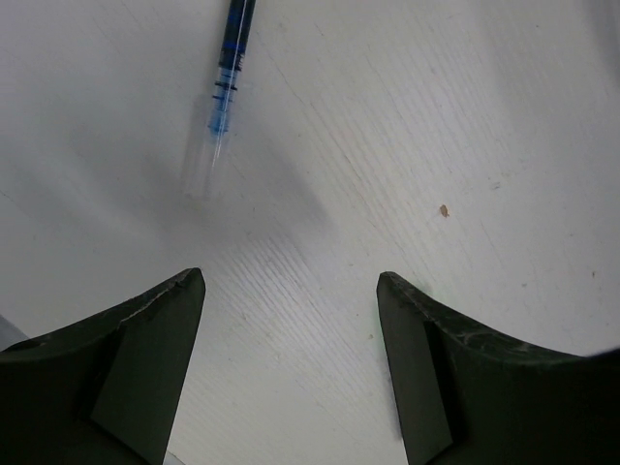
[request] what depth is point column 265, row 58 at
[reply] roughly 160 mm
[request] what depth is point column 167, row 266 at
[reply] roughly 186 mm
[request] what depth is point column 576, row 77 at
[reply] roughly 178 mm
